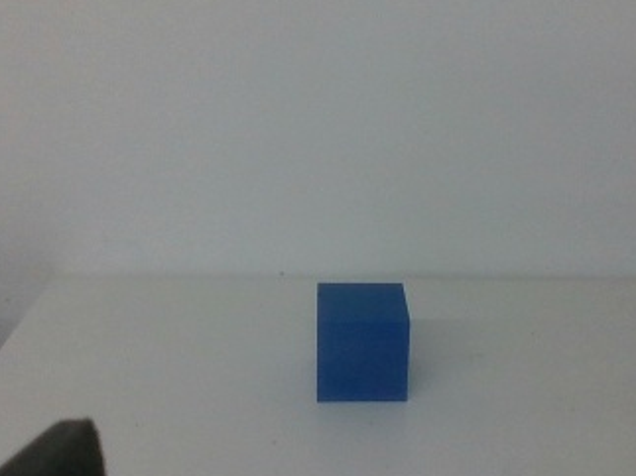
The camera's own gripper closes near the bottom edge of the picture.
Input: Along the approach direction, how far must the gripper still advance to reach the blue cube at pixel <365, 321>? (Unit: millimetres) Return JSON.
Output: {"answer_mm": 326}
